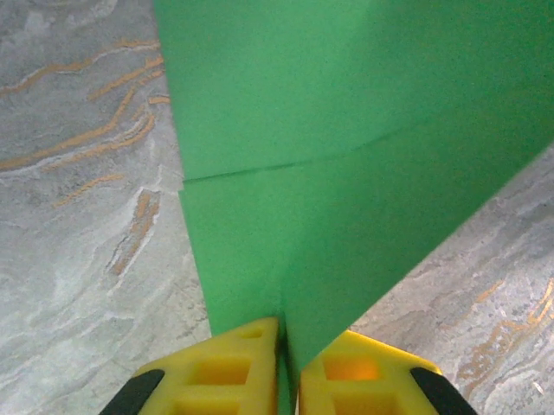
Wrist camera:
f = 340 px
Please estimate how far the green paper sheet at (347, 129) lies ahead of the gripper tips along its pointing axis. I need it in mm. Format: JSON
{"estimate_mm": 33}
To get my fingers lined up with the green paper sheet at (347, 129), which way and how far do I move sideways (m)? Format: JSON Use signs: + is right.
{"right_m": 0.018}
